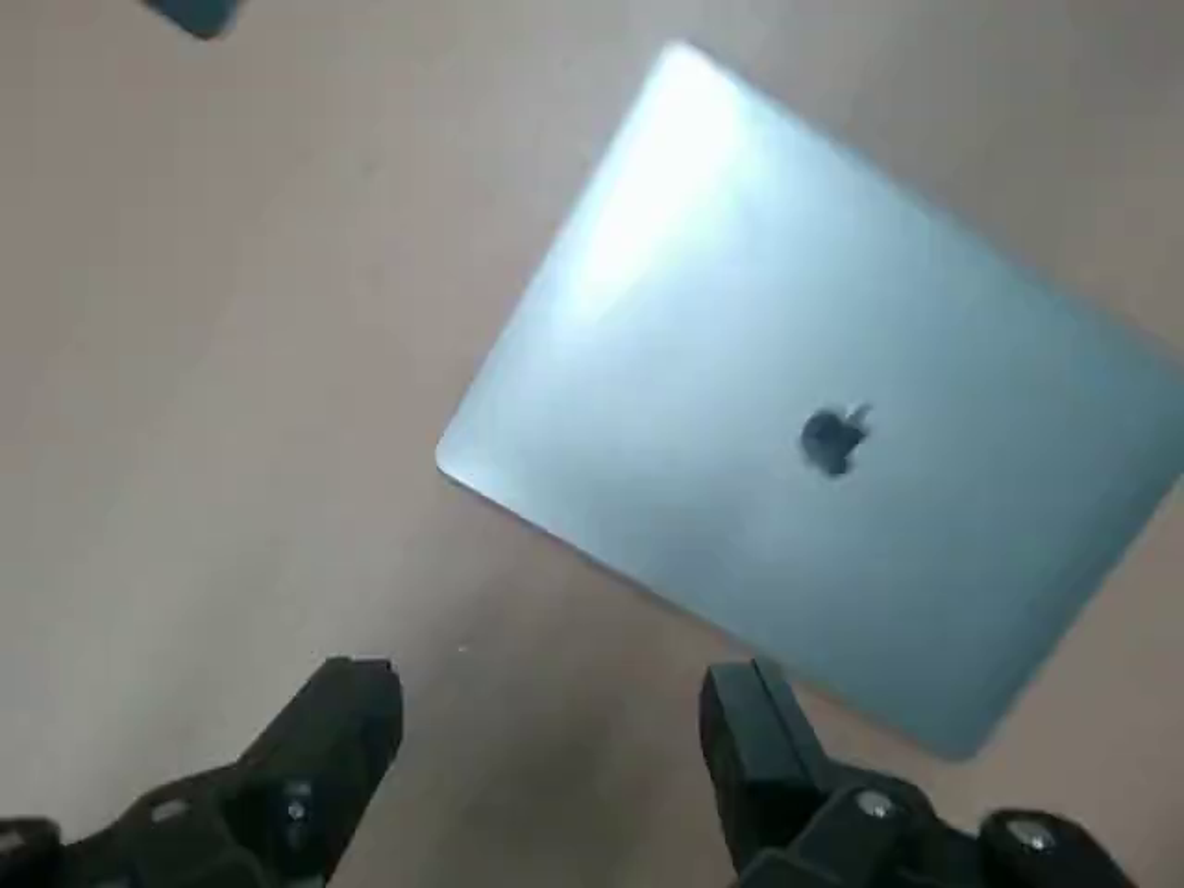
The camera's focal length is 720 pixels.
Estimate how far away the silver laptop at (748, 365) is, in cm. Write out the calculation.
Actual size ≈ 30.3 cm
Opposite edges: (551, 251), (1105, 573)
Size in pixels = √((1105 − 551)² + (573 − 251)²) = 641 px
Depth = focal length × actual size / size in pixels = 720 × 30.3 / 641 = 34.0 cm
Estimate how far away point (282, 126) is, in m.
0.314
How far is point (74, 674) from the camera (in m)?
0.353
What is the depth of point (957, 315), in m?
0.321
